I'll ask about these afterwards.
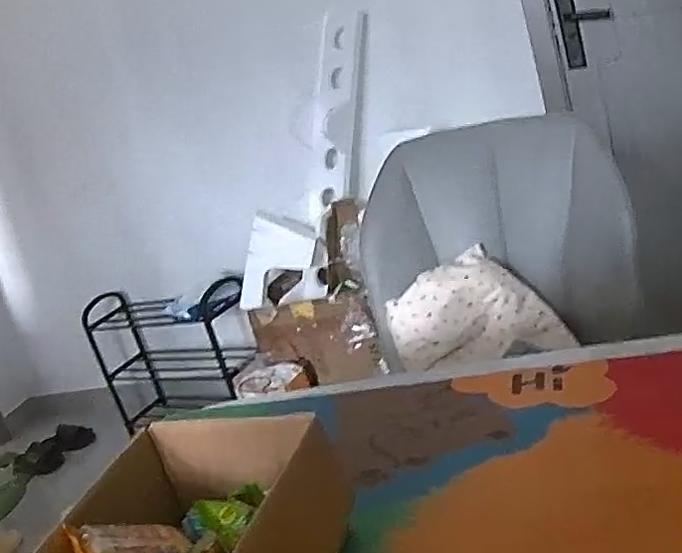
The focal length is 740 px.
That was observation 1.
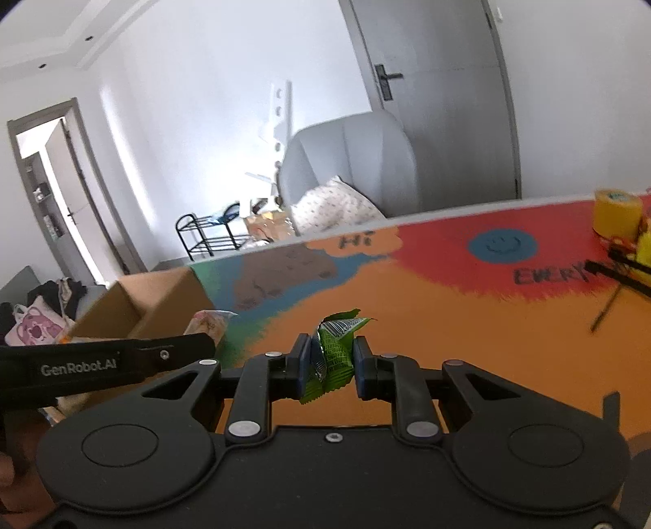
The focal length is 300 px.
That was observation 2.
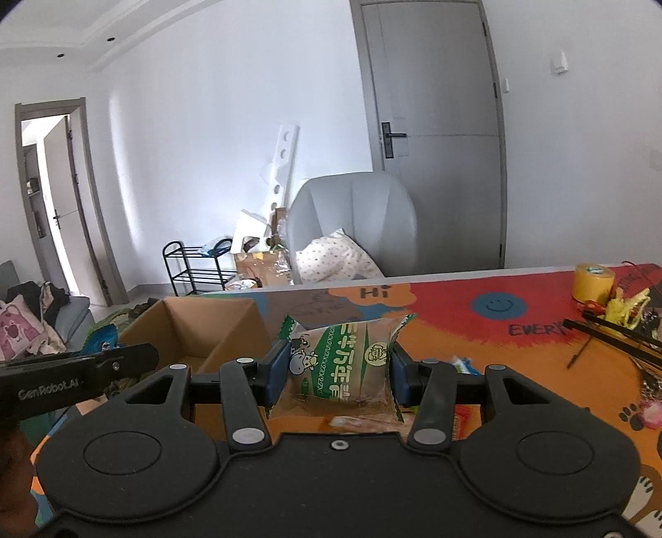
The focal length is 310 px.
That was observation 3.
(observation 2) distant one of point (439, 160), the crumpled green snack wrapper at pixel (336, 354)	point (439, 160)
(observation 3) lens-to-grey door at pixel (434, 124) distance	1.69 m
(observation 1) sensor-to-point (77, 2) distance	2.32 m
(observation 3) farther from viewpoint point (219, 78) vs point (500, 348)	point (219, 78)
